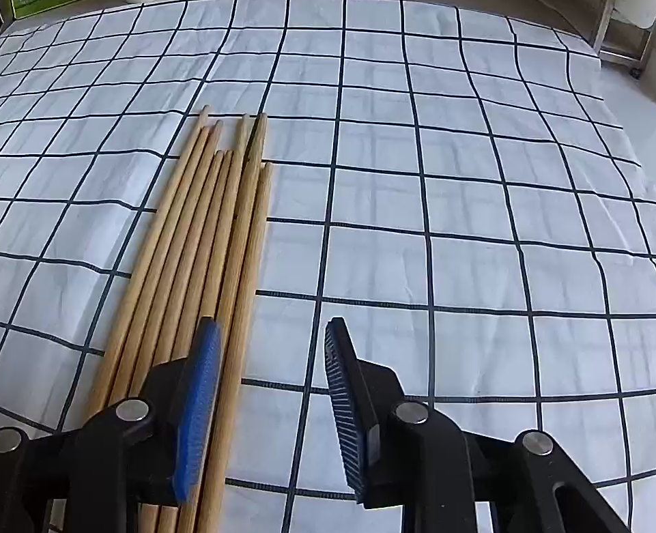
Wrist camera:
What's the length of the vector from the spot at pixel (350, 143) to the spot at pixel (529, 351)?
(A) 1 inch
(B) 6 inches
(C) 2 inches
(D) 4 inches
B
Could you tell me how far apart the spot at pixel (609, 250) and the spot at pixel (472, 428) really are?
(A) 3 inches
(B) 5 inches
B
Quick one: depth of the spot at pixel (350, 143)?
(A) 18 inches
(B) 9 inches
B
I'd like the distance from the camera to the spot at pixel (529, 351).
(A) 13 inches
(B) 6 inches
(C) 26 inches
B
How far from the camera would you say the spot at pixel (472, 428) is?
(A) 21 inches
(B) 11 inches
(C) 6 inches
C
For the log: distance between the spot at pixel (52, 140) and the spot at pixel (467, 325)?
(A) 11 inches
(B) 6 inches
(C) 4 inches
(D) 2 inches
A
